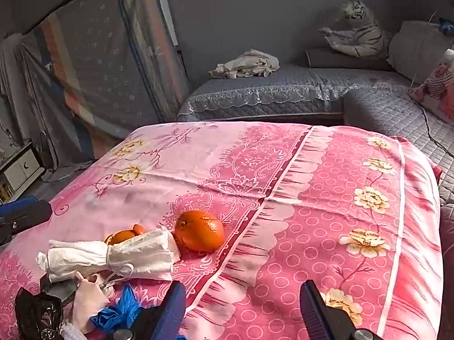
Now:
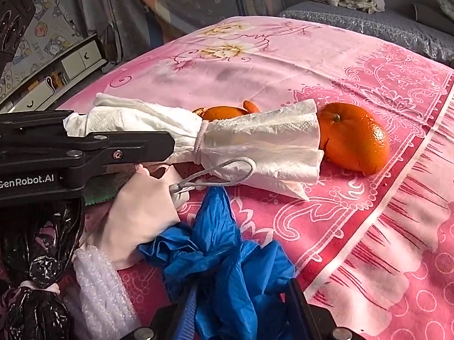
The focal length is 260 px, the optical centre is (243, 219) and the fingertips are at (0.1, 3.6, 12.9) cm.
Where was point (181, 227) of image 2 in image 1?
[110, 306]
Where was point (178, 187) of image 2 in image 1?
[103, 285]
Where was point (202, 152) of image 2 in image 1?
[110, 265]
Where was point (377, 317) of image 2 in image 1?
[215, 330]
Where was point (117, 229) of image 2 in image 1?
[79, 311]
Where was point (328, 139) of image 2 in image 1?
[181, 238]
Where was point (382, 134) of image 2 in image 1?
[215, 224]
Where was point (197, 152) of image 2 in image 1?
[108, 265]
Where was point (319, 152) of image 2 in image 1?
[170, 250]
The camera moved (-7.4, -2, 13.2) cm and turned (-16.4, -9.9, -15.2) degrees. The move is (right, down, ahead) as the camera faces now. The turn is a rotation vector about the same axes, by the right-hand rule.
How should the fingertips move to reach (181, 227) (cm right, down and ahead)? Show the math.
In image 1: (110, 306)
Lens distortion: too large to triangulate
Estimated depth ≈ 14.8 cm
Right of the camera = (x - centre x) * depth / focal length = (181 - 243) * 14.8 / 260 = -3.5 cm
Down from the camera = (y - centre y) * depth / focal length = (227 - 219) * 14.8 / 260 = 0.5 cm
From the fingertips = (right, down, depth) - fingertips = (-3.5, 0.5, 14.8) - (0.1, 3.6, 12.9) = (-3.6, -3.1, 1.9) cm
Would closing now pinch that exact spot? no
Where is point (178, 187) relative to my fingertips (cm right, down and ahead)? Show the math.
In image 1: (103, 285)
Lens distortion: too large to triangulate
Estimated depth ≈ 15.2 cm
Right of the camera = (x - centre x) * depth / focal length = (178 - 243) * 15.2 / 260 = -3.8 cm
Down from the camera = (y - centre y) * depth / focal length = (187 - 219) * 15.2 / 260 = -1.9 cm
From the fingertips = (right, down, depth) - fingertips = (-3.8, -1.9, 15.2) - (0.1, 3.6, 12.9) = (-3.9, -5.5, 2.3) cm
Would closing now pinch that exact spot? no
